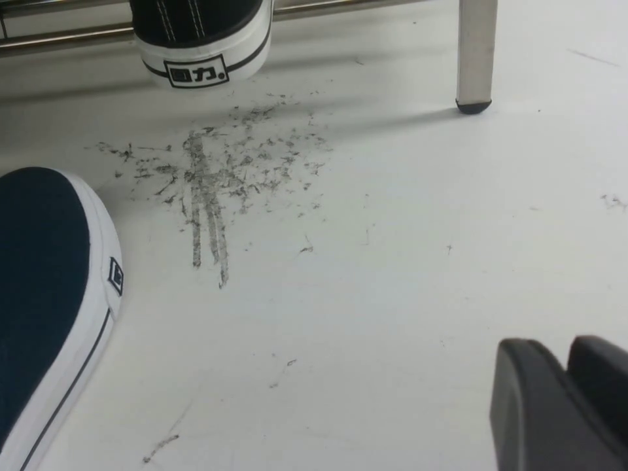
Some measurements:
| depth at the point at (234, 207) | 36.4 centimeters |
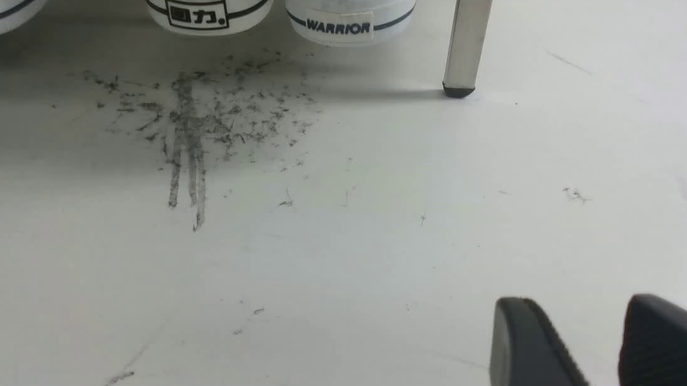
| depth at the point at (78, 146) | 35.9 centimeters |
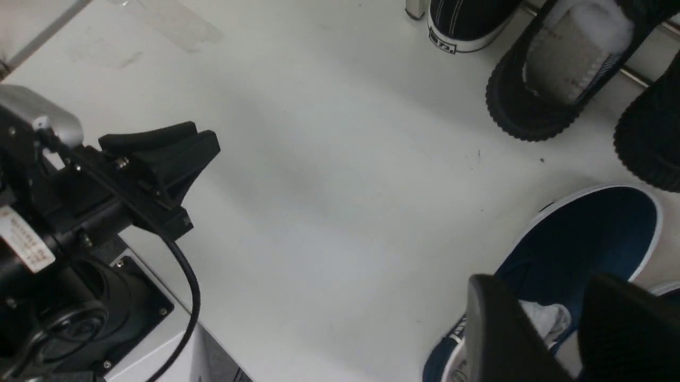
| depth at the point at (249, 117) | 55.7 centimeters |
